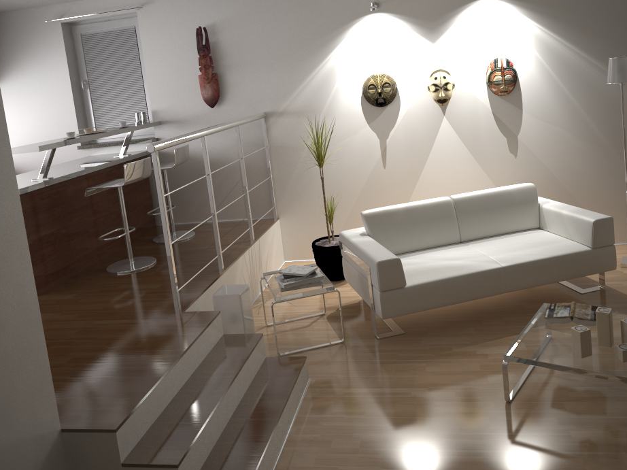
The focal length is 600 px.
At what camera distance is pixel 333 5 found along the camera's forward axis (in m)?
5.24

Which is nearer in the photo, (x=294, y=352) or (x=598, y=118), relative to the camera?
(x=294, y=352)

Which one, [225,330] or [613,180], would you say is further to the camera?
[613,180]

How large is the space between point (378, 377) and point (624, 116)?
3.25 metres

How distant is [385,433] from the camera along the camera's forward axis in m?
3.10

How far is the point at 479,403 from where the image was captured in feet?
10.7

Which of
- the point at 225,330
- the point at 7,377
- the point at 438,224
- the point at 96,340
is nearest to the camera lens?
the point at 7,377

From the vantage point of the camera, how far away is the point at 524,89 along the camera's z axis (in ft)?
16.8

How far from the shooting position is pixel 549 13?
490 centimetres

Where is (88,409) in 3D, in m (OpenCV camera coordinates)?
(-0.98, 0.75, 2.75)

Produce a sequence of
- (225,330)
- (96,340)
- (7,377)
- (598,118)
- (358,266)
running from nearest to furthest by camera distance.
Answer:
(7,377), (96,340), (225,330), (358,266), (598,118)

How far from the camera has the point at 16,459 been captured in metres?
2.37

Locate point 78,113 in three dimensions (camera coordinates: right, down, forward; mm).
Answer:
(-2444, -1261, 6104)

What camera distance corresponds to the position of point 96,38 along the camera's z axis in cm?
593

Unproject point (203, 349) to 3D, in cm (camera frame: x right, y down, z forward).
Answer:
(-61, 63, 345)

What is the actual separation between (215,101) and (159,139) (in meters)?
0.75

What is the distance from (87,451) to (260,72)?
3821 mm

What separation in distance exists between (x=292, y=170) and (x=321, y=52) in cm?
116

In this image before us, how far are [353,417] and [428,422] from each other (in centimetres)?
39

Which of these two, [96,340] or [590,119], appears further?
[590,119]

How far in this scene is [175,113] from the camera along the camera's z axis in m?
5.84

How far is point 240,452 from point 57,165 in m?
3.72

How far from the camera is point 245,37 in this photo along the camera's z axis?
5482 millimetres
